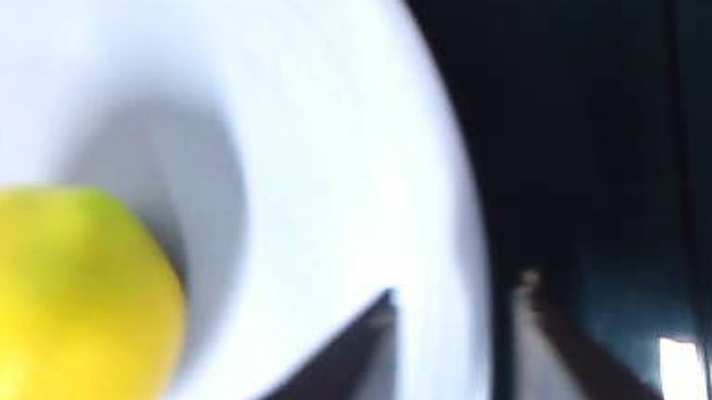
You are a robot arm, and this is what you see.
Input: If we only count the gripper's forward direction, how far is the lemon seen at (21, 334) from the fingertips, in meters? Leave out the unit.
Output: 0.014
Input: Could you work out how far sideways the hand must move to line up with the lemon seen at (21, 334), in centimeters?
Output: 7.3 left
